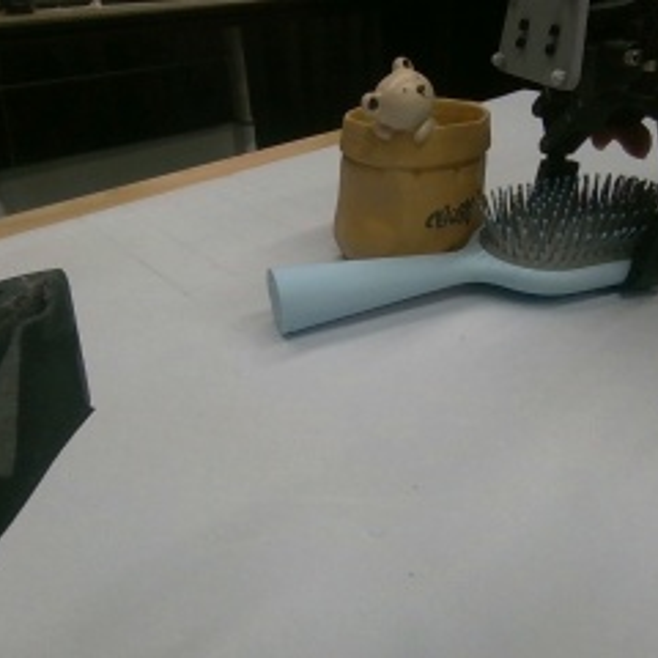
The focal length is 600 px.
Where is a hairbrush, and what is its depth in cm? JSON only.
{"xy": [552, 242], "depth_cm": 28.5}
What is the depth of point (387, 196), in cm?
29.2
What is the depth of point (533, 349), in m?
0.260
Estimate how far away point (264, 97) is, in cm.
204.7
